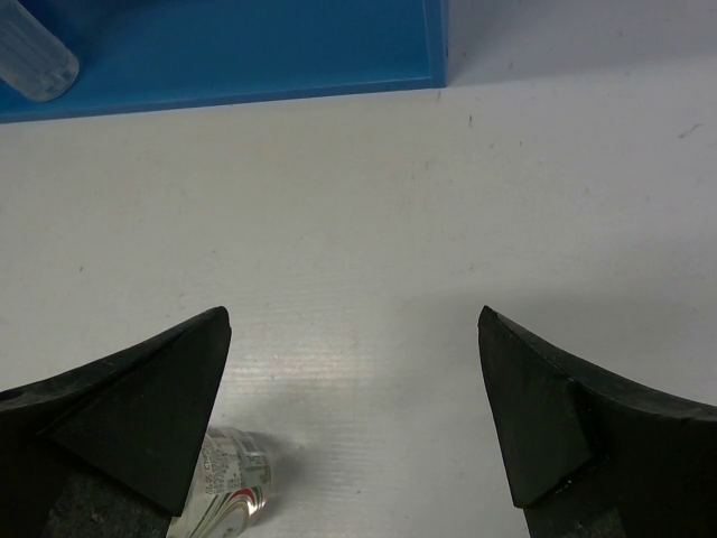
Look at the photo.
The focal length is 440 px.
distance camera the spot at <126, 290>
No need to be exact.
351 millimeters

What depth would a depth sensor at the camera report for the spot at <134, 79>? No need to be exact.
426 millimeters

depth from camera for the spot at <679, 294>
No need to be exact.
265 millimeters

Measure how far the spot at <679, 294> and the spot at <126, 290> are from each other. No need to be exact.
393 millimeters

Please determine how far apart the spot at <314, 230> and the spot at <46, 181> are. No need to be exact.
283 millimeters

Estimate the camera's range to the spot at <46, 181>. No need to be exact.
415 millimeters

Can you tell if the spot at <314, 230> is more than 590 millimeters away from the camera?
No

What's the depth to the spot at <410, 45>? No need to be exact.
366 millimeters

